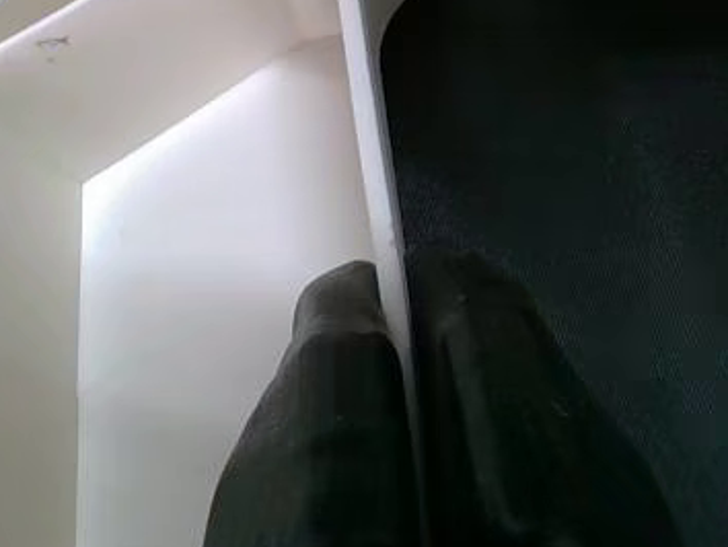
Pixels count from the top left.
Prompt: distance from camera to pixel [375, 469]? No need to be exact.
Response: 6 centimetres

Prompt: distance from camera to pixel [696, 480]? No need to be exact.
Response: 12 centimetres

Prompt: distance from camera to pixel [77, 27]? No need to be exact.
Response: 12 centimetres

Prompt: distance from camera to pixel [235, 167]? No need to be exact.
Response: 14 centimetres

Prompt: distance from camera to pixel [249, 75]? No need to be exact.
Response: 14 centimetres

